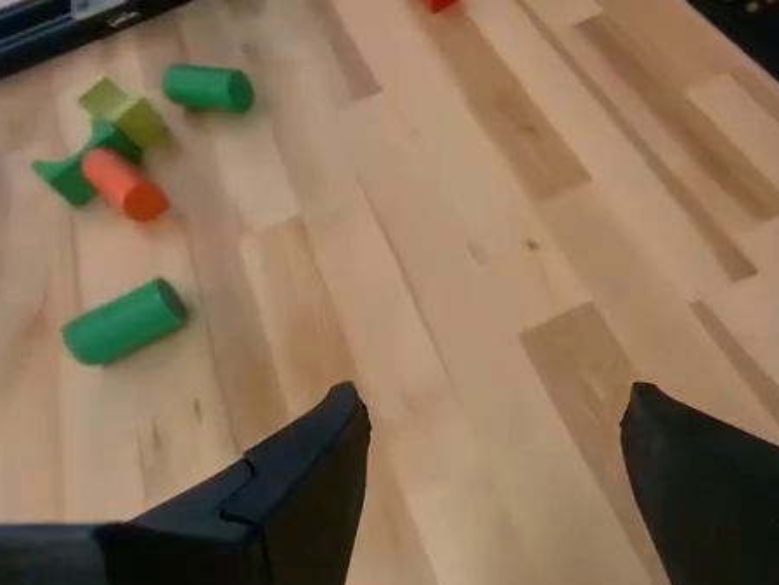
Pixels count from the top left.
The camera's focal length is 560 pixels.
<question>Give the sideways direction in the photo in which the green bar block at (x=108, y=102) must be moved to align with the gripper.</question>
<answer>right</answer>
<question>Along the horizontal axis, does the green cylinder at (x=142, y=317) sit right of the gripper?</question>
<answer>No.</answer>
<question>Judging by the image, which way, down or up, should the green cylinder go to reach the green bar block at (x=108, y=102)?</question>
<answer>up</answer>
